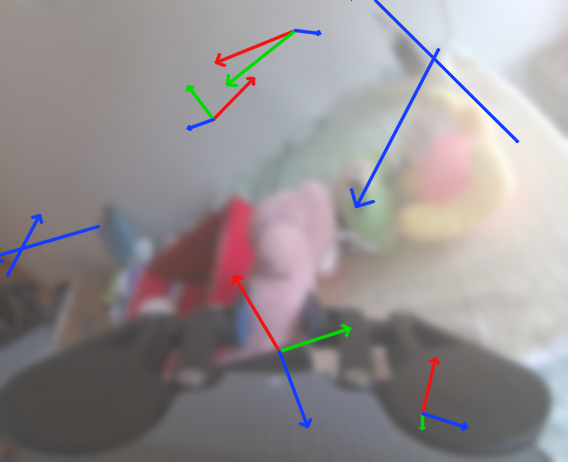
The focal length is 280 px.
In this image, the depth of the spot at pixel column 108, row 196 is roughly 37.1 in.
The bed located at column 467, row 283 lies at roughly 8.8 in from the camera.
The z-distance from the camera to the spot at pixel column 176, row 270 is 20.0 in.
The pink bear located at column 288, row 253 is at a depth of 5.2 in.
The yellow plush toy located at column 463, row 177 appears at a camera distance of 8.5 in.
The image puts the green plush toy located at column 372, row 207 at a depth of 11.4 in.
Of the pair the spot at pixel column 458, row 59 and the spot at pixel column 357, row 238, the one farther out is the spot at pixel column 458, row 59.
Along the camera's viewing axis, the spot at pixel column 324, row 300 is 13.5 in out.
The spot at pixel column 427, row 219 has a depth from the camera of 9.4 in.
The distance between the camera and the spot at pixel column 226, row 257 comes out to 11.8 in.
